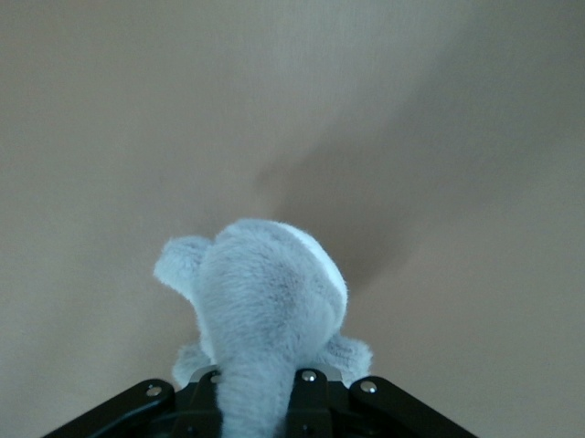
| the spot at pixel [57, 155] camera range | 22.5 centimeters |
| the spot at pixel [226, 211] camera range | 22.9 centimeters |
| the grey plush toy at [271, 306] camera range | 12.8 centimeters |
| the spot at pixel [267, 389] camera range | 10.4 centimeters |
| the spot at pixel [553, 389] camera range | 24.9 centimeters |
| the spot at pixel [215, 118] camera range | 21.6 centimeters |
